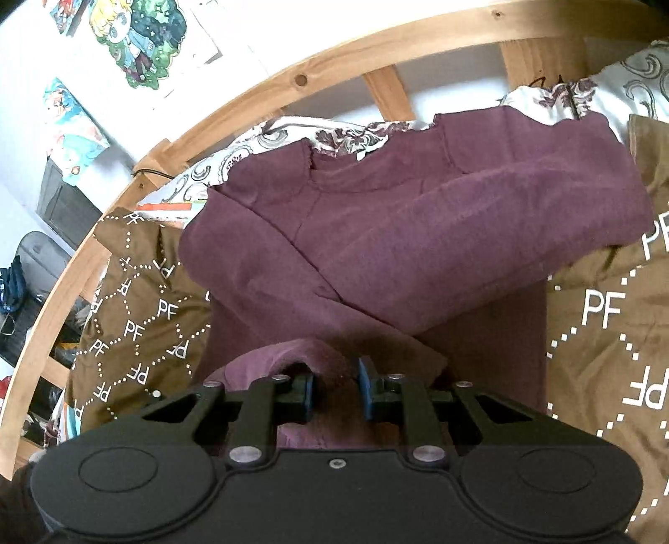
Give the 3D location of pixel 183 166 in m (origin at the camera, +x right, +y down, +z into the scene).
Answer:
(-0.340, -0.270, 0.586)

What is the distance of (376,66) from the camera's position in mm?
333

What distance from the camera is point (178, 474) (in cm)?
4.5

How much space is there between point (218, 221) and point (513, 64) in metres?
0.436

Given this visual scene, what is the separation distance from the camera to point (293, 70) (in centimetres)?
36.6

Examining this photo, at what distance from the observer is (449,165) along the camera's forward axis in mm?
304

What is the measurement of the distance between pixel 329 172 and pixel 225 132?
25.1cm

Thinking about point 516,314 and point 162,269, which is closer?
point 516,314

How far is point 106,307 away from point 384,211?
1.431 ft

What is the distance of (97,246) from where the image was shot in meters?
0.498

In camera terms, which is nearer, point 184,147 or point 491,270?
point 491,270

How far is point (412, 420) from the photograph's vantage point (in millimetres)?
70

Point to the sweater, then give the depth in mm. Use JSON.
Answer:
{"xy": [418, 234], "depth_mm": 232}

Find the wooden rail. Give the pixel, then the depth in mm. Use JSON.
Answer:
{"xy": [301, 79], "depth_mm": 377}

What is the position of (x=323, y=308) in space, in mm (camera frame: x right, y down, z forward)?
(-12, 16, 259)

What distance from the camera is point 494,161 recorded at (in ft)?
0.872

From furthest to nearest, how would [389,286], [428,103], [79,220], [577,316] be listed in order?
[79,220], [428,103], [389,286], [577,316]

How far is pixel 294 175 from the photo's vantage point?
1.306 feet

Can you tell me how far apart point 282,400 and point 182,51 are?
64.4 centimetres
